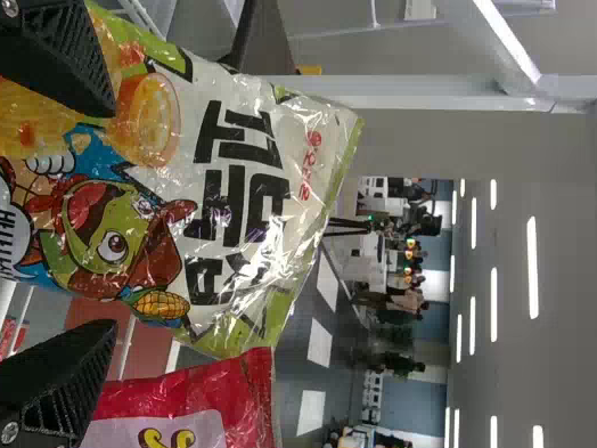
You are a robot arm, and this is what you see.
Which one's nearer, the green bag near <205, 116> or the point at <13, 110>?
the point at <13, 110>

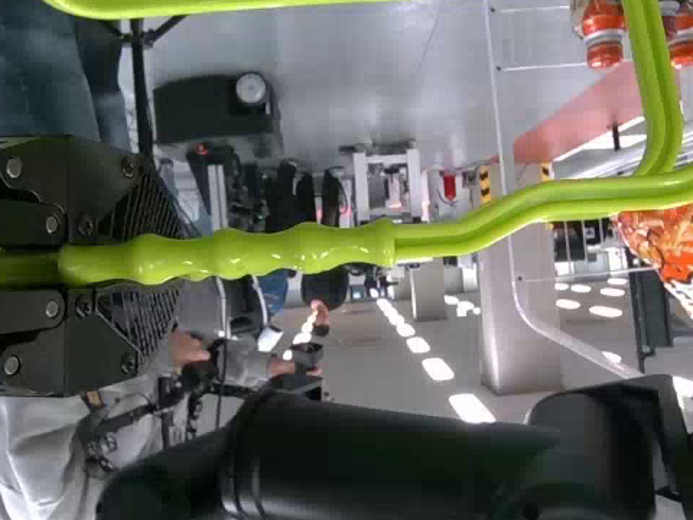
Which one's nearer, the point at <640, 428> or the point at <19, 350>?
the point at <19, 350>

